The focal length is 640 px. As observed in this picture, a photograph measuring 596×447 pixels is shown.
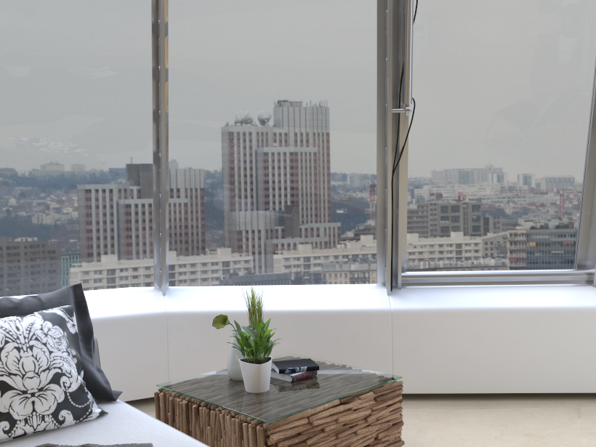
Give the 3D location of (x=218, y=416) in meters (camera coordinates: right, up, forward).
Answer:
(-0.37, -0.89, 2.97)

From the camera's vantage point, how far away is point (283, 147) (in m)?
4.59

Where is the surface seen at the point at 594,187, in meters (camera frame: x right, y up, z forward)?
(2.08, 0.25, 4.49)

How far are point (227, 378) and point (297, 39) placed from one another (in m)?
2.29

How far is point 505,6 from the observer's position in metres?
4.22

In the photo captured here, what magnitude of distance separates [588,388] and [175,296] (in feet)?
9.54

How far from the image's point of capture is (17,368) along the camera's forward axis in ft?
8.36

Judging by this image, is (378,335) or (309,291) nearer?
(378,335)

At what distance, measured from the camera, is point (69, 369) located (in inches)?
106

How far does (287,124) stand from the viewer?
4541mm

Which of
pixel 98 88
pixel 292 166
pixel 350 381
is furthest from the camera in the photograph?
pixel 292 166

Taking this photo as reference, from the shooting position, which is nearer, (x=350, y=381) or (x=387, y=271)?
(x=350, y=381)

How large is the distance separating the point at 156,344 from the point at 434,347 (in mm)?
1891

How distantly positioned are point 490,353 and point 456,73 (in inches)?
75.1

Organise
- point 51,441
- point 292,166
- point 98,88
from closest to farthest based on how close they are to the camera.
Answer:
1. point 51,441
2. point 98,88
3. point 292,166

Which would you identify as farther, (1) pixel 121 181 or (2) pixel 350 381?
(1) pixel 121 181

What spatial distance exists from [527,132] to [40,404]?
3.50 metres

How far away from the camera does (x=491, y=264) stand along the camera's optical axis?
15.6 feet

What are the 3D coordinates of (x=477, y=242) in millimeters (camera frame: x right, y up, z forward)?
(1323, -139, 4722)

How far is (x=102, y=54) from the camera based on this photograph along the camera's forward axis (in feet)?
14.0

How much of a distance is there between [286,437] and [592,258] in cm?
283

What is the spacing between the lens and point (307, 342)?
14.4ft

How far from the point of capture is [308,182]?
15.3 feet
